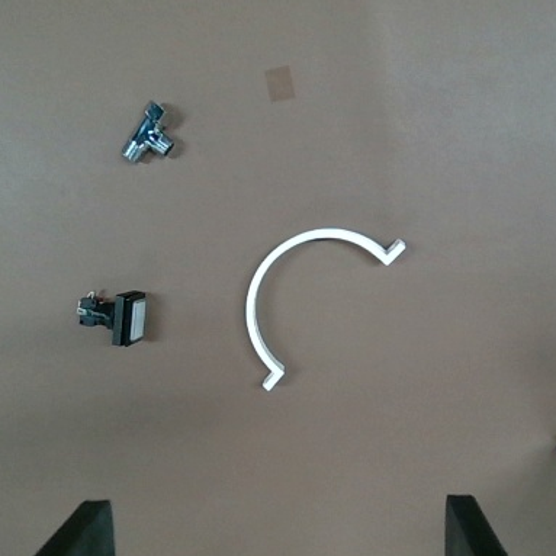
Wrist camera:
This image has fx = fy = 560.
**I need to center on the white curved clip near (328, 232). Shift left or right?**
Right.

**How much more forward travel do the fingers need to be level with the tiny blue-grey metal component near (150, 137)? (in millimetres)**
374 millimetres.

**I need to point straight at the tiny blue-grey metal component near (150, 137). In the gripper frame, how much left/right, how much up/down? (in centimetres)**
14.6 centimetres left, 17.8 centimetres up.

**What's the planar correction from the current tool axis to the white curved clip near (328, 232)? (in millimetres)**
20 millimetres right, 90 millimetres up.

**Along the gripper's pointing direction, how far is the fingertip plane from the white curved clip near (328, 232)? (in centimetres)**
39.2 centimetres.

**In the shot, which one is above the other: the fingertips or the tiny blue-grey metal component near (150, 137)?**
The tiny blue-grey metal component near (150, 137).

